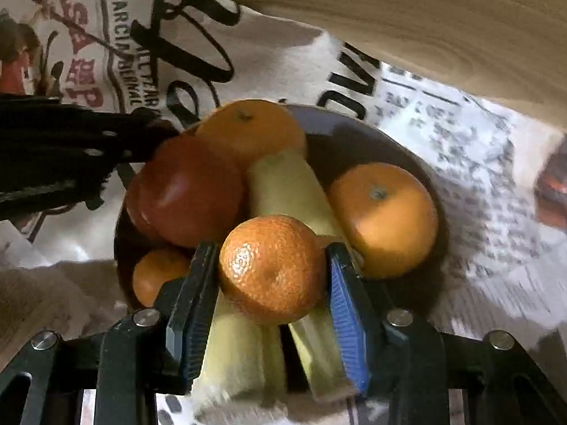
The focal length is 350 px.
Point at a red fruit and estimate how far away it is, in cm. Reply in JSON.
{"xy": [190, 185], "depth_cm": 13.7}
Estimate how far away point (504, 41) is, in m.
0.200
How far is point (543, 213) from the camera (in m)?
0.202
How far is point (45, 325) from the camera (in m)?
0.165
